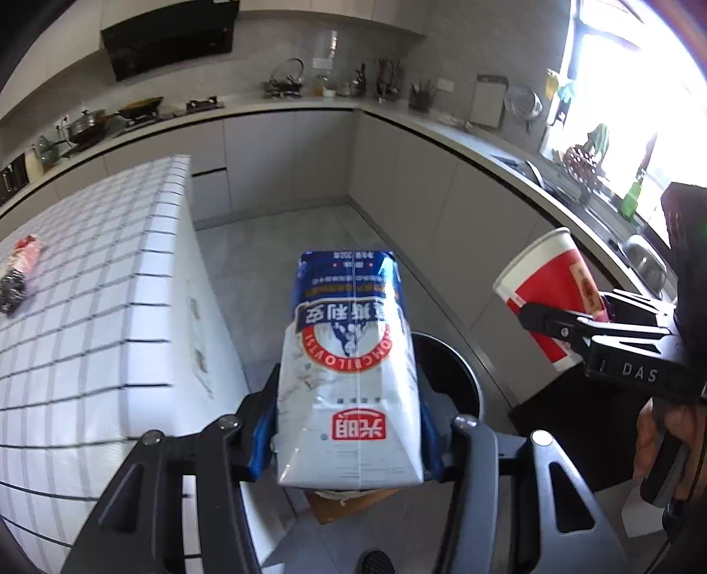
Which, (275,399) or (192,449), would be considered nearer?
(192,449)

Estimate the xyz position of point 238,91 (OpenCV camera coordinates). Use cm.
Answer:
(-77.8, -153.8, 141.8)

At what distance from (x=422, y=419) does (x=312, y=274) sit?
0.235ft

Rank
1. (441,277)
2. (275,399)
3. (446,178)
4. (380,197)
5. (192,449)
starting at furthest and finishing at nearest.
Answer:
(380,197), (441,277), (446,178), (275,399), (192,449)

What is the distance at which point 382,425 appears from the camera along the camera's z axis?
0.248ft

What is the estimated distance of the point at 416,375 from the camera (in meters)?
0.094

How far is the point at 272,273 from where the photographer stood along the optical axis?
1.431 meters

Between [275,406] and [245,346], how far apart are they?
112.6 centimetres

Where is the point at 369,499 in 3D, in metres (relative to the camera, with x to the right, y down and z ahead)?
(0.050, 0.407, 0.448)

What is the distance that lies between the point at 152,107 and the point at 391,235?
1800 mm

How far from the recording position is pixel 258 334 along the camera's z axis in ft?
3.850

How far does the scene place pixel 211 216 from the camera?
1.600 meters

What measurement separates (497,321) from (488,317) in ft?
0.171

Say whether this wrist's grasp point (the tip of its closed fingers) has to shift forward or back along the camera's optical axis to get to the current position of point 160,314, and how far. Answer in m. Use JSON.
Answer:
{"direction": "forward", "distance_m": 0.055}

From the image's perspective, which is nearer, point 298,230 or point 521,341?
point 521,341

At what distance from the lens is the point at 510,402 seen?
1020mm

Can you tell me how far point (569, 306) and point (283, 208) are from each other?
1900 millimetres

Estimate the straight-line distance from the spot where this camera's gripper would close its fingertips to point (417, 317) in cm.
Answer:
126.2

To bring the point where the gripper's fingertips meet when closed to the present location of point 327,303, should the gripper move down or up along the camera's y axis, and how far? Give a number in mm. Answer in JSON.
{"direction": "up", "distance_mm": 34}

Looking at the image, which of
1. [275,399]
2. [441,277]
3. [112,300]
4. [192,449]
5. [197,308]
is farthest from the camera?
[441,277]

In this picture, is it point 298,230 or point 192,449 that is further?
point 298,230

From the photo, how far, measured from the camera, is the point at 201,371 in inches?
13.22

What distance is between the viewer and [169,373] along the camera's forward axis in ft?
0.515

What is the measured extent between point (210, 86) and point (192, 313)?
1.939 m

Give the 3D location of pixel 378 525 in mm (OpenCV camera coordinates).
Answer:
(117, 782, 701)

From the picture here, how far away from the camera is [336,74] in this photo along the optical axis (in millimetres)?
1575

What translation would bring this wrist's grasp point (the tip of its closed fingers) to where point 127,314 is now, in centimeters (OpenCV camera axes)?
(-17.9, -2.4, 4.0)
